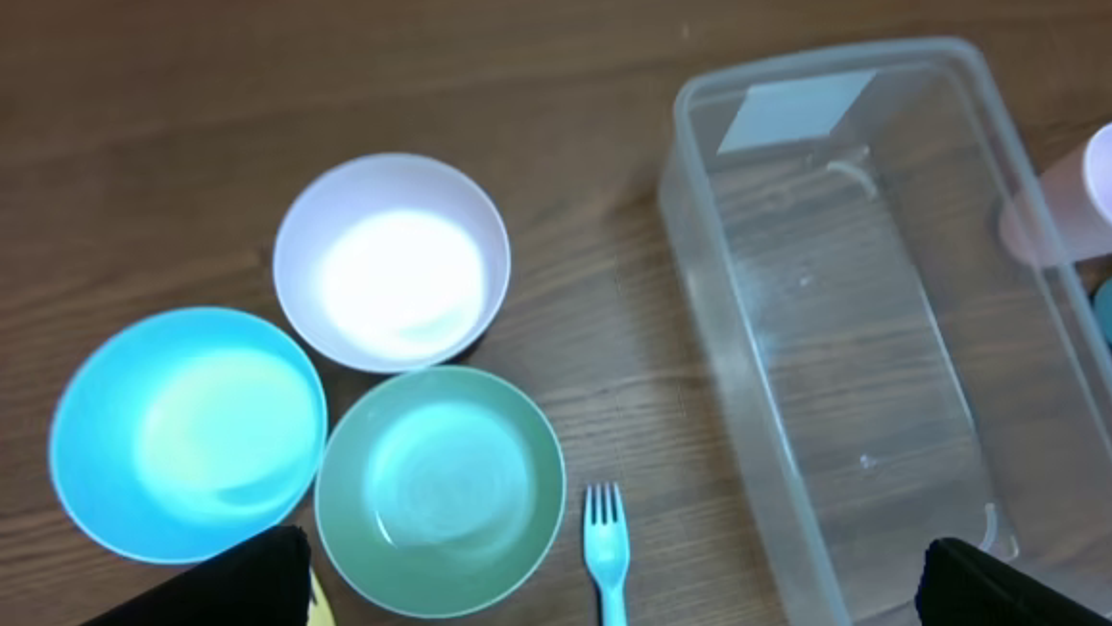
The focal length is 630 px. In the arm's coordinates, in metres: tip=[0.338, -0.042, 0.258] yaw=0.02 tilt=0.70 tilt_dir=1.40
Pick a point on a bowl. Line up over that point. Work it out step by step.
Bowl: pixel (442, 481)
Spot straight below the gripper: (541, 504)
Gap right in the image ≈ -0.055 m
Gap up in the image ≈ 0.011 m
Image right, in the arm's axes = (cos(yaw), sin(yaw)) = (cos(0.02), sin(0.02)) = (1.000, 0.020)
Image up, in the arm's axes = (-sin(yaw), cos(yaw)) = (-0.020, 1.000)
Move = gap right · image right + gap up · image up = -0.055 · (1.000, 0.020) + 0.011 · (-0.020, 1.000) = (-0.055, 0.010) m
Target = tip + move = (0.338, -0.042) + (-0.055, 0.010) = (0.283, -0.032) m
Distance to move = √((-0.055)² + 0.010²) = 0.056 m
Lined up already (within 0.02 m)? 0.056 ≥ 0.02, so no
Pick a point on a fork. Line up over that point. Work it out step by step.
Fork: pixel (607, 546)
Spot straight below the gripper: (541, 504)
Gap right in the image ≈ 0.039 m
Gap up in the image ≈ -0.024 m
Image right, in the arm's axes = (cos(yaw), sin(yaw)) = (cos(0.02), sin(0.02)) = (1.000, 0.020)
Image up, in the arm's axes = (-sin(yaw), cos(yaw)) = (-0.020, 1.000)
Move = gap right · image right + gap up · image up = 0.039 · (1.000, 0.020) + (-0.024) · (-0.020, 1.000) = (0.039, -0.023) m
Target = tip + move = (0.338, -0.042) + (0.039, -0.023) = (0.377, -0.065) m
Distance to move = √(0.039² + (-0.023)²) = 0.045 m
Lined up already (within 0.02 m)? 0.045 ≥ 0.02, so no
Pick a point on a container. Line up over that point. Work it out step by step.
Container: pixel (928, 411)
Spot straight below the gripper: (541, 504)
Gap right in the image ≈ 0.248 m
Gap up in the image ≈ 0.058 m
Image right, in the arm's axes = (cos(yaw), sin(yaw)) = (cos(0.02), sin(0.02)) = (1.000, 0.020)
Image up, in the arm's axes = (-sin(yaw), cos(yaw)) = (-0.020, 1.000)
Move = gap right · image right + gap up · image up = 0.248 · (1.000, 0.020) + 0.058 · (-0.020, 1.000) = (0.247, 0.063) m
Target = tip + move = (0.338, -0.042) + (0.247, 0.063) = (0.585, 0.021) m
Distance to move = √(0.247² + 0.063²) = 0.255 m
Lined up already (within 0.02 m)? 0.255 ≥ 0.02, so no
